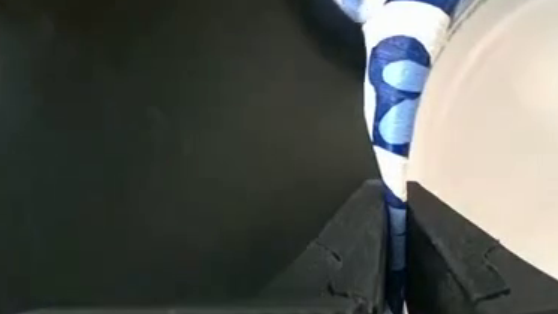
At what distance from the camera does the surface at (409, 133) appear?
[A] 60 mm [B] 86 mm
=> [B]
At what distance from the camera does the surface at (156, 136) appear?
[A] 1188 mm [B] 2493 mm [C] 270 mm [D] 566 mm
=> [C]
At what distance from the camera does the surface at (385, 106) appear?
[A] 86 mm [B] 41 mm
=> [A]
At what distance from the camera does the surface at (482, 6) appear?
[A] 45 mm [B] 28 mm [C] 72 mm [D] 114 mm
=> [D]
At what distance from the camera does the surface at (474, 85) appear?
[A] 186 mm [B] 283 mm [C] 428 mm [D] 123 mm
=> [D]
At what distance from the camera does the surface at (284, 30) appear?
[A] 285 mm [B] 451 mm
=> [A]
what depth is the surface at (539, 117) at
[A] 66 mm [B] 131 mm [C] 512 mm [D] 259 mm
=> [B]
